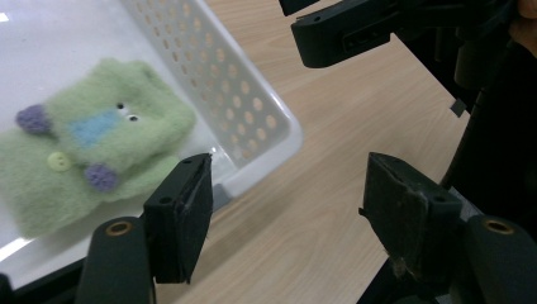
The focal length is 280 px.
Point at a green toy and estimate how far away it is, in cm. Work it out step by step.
Pixel: (88, 155)
Edges: (57, 94), (123, 198)
Size in the image = √((123 − 57)² + (198 − 94)²) = 123 px
True size ≈ 7.0 cm
Distance = focal length × true size / size in the image = 280 × 7.0 / 123 = 15.9 cm
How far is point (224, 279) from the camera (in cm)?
19.0
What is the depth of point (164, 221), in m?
0.068
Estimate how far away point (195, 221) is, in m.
0.081
